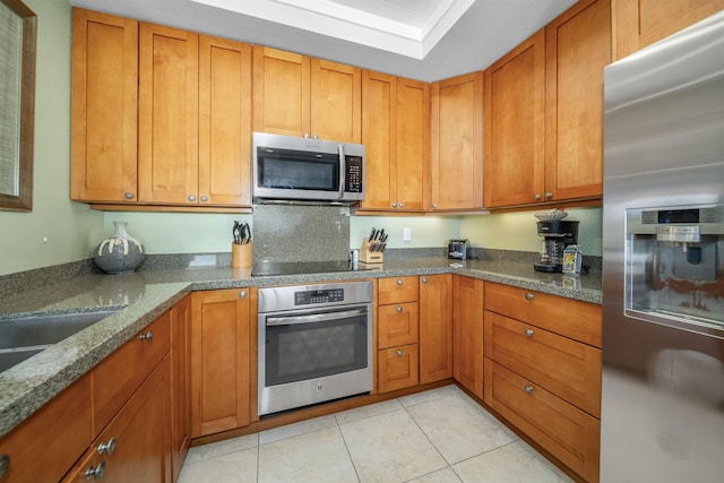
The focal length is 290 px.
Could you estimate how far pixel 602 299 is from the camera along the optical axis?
1155 mm

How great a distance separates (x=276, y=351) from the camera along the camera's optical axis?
1629mm

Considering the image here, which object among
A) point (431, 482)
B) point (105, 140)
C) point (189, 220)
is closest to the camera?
point (431, 482)

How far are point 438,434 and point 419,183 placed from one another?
1709mm

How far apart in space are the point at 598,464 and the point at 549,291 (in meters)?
0.73

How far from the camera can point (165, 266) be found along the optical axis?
1.92m

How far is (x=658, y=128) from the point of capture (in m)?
0.96

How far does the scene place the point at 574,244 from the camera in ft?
5.65

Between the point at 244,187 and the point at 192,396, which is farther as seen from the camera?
the point at 244,187

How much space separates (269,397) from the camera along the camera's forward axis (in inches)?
64.0

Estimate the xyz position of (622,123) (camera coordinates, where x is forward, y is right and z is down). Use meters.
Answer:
(1.06, 0.97, -0.44)

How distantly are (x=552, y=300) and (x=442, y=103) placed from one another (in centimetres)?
167

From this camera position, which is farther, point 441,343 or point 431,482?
point 441,343

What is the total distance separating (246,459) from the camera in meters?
1.47

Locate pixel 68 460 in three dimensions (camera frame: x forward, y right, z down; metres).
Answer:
(0.58, -0.60, 0.45)

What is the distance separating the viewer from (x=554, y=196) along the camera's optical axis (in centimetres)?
164

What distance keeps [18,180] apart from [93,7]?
1.10 meters

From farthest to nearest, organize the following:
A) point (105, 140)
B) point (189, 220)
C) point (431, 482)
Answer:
point (189, 220) > point (105, 140) > point (431, 482)

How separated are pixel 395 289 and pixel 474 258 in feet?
3.59

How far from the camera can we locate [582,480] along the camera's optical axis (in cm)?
129

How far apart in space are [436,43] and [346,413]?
245 centimetres

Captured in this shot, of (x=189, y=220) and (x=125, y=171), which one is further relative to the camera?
(x=189, y=220)

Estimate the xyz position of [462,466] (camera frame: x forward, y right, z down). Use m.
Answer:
(1.43, 0.50, 1.13)
